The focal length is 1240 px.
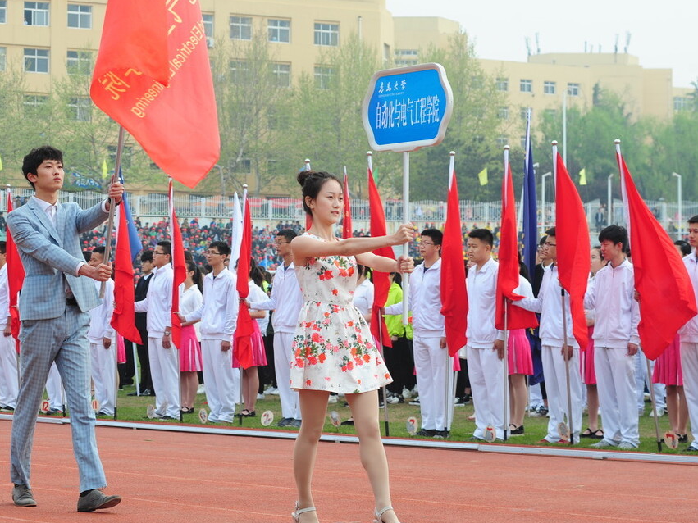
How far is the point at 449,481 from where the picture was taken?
8794 millimetres

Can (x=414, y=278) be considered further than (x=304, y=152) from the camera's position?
No

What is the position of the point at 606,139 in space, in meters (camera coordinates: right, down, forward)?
(16.45, -7.78, 79.73)

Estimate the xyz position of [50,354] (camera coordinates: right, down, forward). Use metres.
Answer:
(-1.75, 0.54, 7.24)

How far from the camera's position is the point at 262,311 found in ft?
47.6

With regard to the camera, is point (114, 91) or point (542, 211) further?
point (542, 211)

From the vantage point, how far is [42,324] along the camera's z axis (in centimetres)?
725

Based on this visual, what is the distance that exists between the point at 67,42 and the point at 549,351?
176 feet

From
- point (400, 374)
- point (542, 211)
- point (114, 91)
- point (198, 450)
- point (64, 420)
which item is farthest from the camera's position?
point (542, 211)

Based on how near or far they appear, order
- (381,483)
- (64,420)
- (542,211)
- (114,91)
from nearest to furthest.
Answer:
(381,483) < (114,91) < (64,420) < (542,211)

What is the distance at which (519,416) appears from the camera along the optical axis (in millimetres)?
12549

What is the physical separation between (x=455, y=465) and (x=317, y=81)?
5545 cm

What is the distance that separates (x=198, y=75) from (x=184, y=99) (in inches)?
8.3

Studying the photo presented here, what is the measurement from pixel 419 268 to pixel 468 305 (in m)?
0.80

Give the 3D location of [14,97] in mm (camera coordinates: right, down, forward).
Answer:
(-14944, -7306, 55442)

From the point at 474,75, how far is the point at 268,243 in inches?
1009

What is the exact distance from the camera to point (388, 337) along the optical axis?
48.6ft

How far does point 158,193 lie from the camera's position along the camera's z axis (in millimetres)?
54002

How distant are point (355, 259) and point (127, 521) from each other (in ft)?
6.16

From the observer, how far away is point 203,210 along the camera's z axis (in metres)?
49.5

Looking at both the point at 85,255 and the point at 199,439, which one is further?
the point at 85,255

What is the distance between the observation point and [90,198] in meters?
50.3

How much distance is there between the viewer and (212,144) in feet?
24.5
